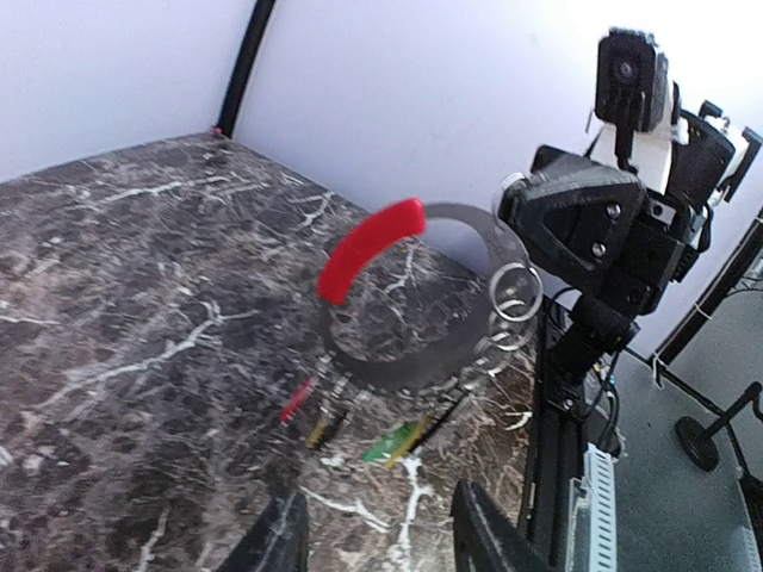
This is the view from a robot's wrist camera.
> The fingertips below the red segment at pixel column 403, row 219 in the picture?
Yes.
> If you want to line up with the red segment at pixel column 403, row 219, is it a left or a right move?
From what I can see, right.
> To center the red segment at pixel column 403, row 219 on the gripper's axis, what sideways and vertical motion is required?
Move the gripper 1.1 cm right and 4.3 cm up.
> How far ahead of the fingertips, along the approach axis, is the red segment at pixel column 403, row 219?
10.8 cm more.
